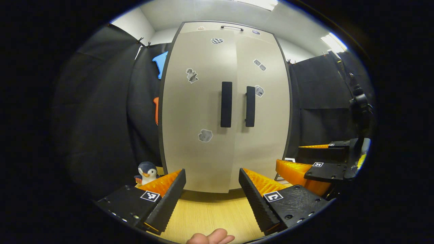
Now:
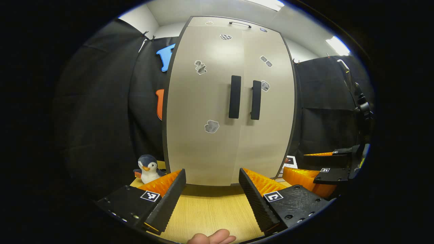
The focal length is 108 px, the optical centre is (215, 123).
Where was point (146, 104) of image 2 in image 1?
[144, 111]
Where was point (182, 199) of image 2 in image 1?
[182, 204]
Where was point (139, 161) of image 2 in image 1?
[139, 168]
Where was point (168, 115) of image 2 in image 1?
[163, 123]
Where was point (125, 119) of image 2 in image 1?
[124, 127]
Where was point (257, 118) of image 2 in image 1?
[252, 125]
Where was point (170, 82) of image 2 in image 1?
[164, 91]
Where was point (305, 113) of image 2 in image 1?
[303, 114]
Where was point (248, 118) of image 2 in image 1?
[243, 126]
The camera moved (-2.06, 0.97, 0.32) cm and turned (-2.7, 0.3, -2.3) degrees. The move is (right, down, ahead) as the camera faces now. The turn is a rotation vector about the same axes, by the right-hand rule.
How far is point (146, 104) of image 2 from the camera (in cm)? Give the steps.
In image 1: (144, 111)
Lens distortion: too large to triangulate
Depth ≈ 72.4 cm
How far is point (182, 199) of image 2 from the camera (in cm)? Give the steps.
In image 1: (182, 204)
Lens distortion: too large to triangulate
Depth ≈ 37.1 cm
